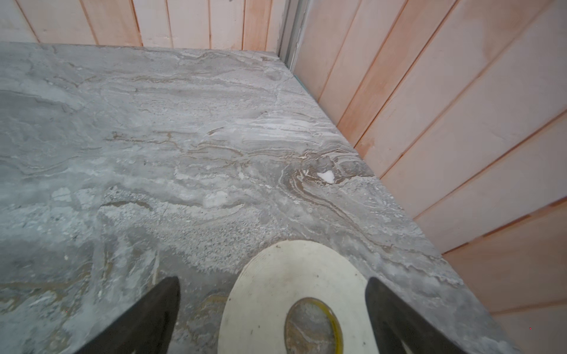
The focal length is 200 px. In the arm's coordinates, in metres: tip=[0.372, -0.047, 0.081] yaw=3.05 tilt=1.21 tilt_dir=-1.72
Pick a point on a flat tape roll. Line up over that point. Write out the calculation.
Flat tape roll: pixel (275, 275)
Spot straight below the gripper: (259, 312)
Error right in the picture ≈ 0.011 m
Error up in the picture ≈ 0.023 m
Picture right, in the arm's axes = (cos(yaw), sin(yaw)) = (cos(3.05), sin(3.05)) = (-0.996, 0.091)
Picture up, in the arm's axes = (-sin(yaw), cos(yaw)) = (-0.091, -0.996)
Move = error right * picture right + error up * picture up = 0.011 * (-0.996, 0.091) + 0.023 * (-0.091, -0.996) = (-0.013, -0.022) m
New position = tip + move = (0.372, -0.047) + (-0.013, -0.022) = (0.359, -0.069) m
Distance to move = sqrt((-0.013)^2 + (-0.022)^2) = 0.026 m
Lined up before moving (within 0.02 m)? 0.026 >= 0.02, so no
